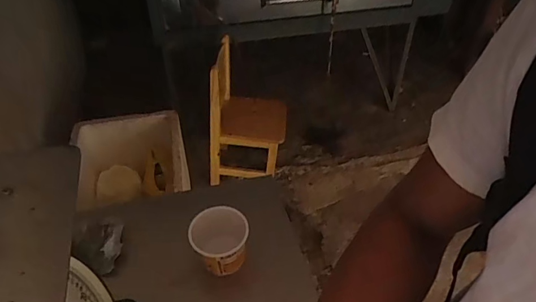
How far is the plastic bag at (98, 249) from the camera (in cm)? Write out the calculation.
Edge pixels: (100, 223), (101, 275)
Physical size: about 8.9 cm
Apparent size = sqrt((101 - 100)^2 + (275 - 223)^2) = 52 px
Focal length: about 420 px
Distance = focal length * physical size / apparent size = 420 * 8.9 / 52 = 71.9 cm
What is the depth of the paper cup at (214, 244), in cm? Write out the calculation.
Edge pixels: (218, 205), (218, 276)
Physical size: about 11.9 cm
Apparent size = 276 - 205 = 71 px
Distance = focal length * physical size / apparent size = 420 * 11.9 / 71 = 70.4 cm
